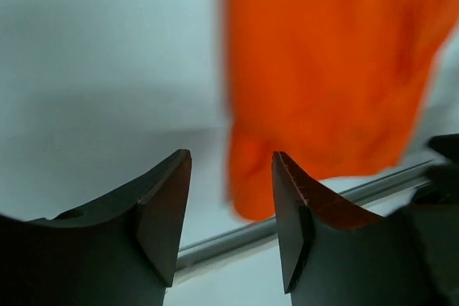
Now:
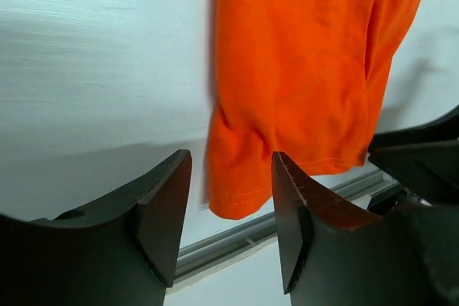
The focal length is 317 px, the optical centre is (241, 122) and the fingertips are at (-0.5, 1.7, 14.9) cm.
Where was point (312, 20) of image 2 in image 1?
[336, 29]
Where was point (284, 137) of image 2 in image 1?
[304, 140]
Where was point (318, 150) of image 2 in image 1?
[344, 153]
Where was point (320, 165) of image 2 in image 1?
[346, 167]
